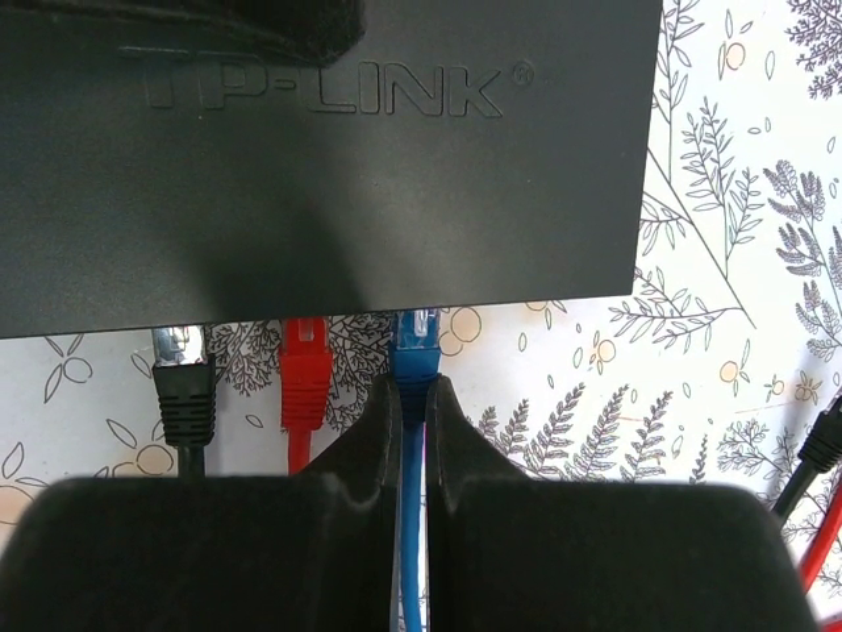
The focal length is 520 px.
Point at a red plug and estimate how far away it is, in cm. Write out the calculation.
Location: (305, 375)
Edges: (282, 395), (326, 395)
Apparent size = 326 - 282 = 44 px
Actual size: about 1.1 cm
Depth = focal length * actual size / apparent size = 520 * 1.1 / 44 = 13.0 cm
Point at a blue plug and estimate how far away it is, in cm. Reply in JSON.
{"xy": [416, 353], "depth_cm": 13.8}
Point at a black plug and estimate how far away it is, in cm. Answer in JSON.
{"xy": [184, 389], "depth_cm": 12.5}
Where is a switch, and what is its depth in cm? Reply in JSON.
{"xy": [329, 158], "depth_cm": 10.9}
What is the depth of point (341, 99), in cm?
10.7
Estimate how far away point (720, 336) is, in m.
0.185
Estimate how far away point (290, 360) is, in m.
0.128
